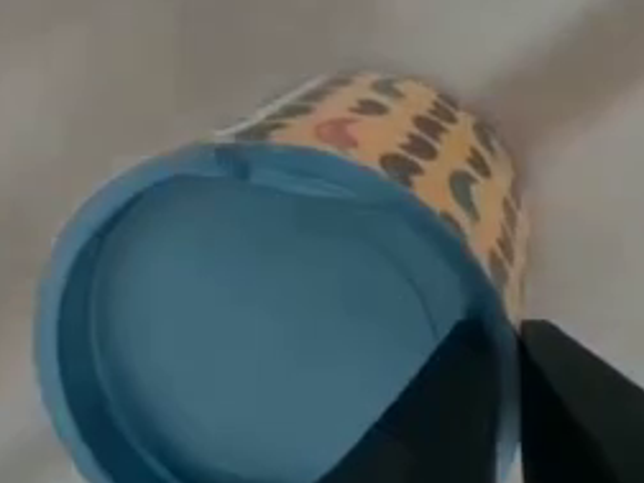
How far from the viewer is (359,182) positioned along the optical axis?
0.100 meters

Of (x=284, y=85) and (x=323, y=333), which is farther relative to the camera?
(x=284, y=85)

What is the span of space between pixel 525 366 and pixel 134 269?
0.060 m

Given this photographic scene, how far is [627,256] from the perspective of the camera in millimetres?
147

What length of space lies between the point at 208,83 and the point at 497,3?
0.183 feet

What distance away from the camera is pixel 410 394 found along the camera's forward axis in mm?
83

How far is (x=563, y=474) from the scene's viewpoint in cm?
8.0

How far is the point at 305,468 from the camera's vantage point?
127mm

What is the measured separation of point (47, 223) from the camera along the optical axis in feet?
0.577

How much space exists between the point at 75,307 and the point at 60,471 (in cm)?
8.6

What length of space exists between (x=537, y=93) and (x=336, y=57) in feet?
0.122

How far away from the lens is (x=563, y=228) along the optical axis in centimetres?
14.9

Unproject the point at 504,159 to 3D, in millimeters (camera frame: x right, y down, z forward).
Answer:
(32, -14, 142)

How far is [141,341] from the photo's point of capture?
0.126 metres

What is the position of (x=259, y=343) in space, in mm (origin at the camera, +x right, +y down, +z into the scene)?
(-9, 15, 126)

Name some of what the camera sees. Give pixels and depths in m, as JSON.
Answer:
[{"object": "upright can", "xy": [272, 295], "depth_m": 0.124}]

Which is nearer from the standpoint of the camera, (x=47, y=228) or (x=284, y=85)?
(x=284, y=85)
